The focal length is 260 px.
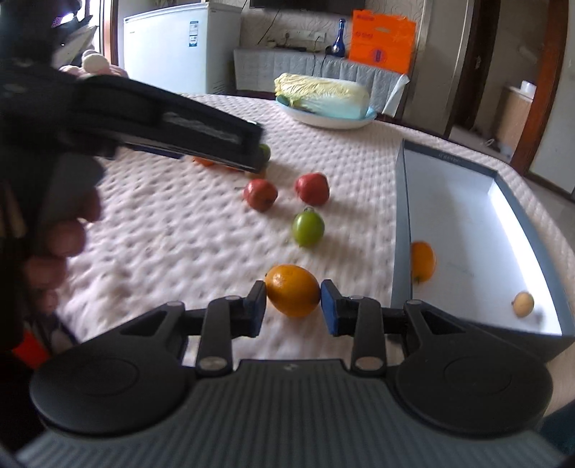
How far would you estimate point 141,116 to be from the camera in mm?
78

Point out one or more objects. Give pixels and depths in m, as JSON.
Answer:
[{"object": "orange-yellow fruit", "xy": [293, 290], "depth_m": 0.129}]

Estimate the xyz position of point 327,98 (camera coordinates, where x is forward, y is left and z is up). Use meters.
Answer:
(0.457, -0.066, 0.226)

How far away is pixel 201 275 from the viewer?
7.54 inches

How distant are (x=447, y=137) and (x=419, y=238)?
2.179 meters

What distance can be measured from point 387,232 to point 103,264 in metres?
0.265

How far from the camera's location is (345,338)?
0.162m

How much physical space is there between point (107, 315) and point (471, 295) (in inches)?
11.46

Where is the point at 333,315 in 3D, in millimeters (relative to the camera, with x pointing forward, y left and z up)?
(98, -16, -36)

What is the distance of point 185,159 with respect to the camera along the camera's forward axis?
13.07 inches

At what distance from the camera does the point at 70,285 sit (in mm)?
159

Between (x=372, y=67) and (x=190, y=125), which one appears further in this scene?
(x=372, y=67)

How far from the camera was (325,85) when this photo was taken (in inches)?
17.96

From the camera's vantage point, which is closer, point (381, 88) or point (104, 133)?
point (104, 133)

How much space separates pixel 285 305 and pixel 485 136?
373.0cm

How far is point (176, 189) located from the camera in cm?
27.5

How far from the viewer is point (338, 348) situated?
0.511 feet

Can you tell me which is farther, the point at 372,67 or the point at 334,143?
the point at 372,67
